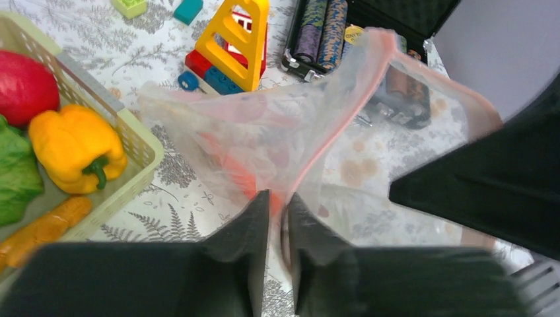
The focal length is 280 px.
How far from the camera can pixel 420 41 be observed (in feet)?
1.970

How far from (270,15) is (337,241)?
0.521 metres

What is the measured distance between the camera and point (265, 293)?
34.7cm

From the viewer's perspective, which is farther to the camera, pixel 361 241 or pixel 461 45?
pixel 461 45

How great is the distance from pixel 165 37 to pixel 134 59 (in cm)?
6.1

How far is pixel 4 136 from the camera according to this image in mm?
249

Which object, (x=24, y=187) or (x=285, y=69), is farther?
(x=285, y=69)

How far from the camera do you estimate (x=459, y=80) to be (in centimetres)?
68.6

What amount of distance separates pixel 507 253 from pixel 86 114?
71.7cm

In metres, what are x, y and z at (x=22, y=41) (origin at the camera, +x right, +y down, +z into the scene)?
(-0.259, -0.119, 0.281)

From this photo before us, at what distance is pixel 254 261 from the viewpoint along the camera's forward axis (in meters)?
0.079

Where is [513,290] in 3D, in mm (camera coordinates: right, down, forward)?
(25, 14, 30)

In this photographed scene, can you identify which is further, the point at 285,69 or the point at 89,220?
the point at 285,69

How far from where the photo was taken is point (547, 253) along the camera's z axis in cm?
11.3

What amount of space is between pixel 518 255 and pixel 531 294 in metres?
0.069

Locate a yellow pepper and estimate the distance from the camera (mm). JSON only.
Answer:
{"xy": [76, 145], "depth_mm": 257}

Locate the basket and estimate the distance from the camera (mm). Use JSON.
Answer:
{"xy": [135, 129], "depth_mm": 273}

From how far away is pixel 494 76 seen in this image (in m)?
0.617

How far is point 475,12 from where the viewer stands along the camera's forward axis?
636mm
